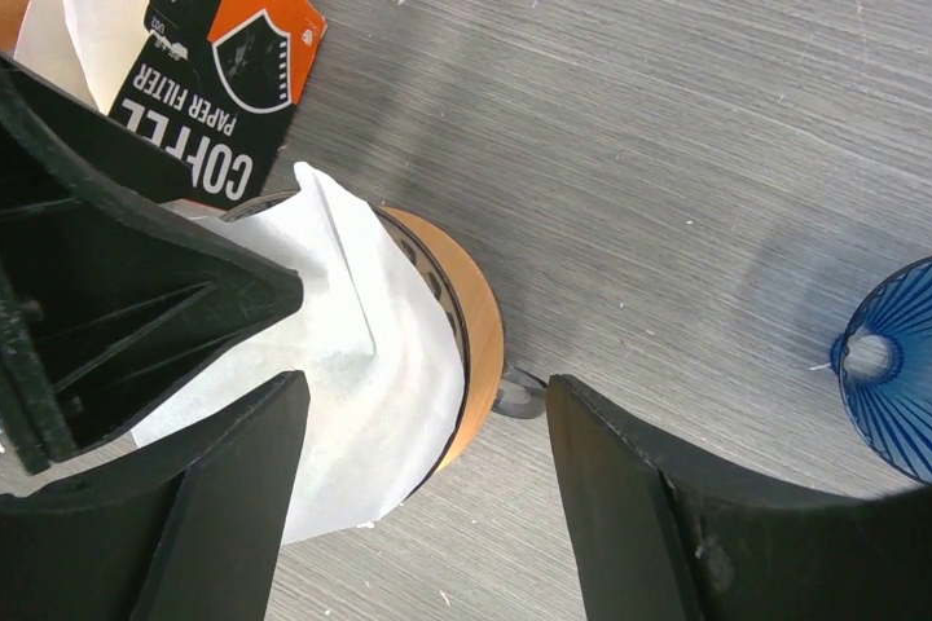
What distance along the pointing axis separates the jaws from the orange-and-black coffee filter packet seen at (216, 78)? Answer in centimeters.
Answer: 19.1 cm.
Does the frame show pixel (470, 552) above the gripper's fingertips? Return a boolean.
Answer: False.
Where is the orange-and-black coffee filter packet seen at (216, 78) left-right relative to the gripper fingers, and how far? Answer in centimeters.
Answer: Left: 10.6 cm.
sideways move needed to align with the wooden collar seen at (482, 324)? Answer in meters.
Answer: Right: 0.022 m.
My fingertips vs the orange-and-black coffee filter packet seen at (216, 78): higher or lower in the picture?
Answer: Lower.
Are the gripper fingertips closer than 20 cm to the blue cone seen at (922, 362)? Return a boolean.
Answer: False
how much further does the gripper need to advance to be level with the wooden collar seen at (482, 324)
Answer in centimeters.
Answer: 5.8 cm.
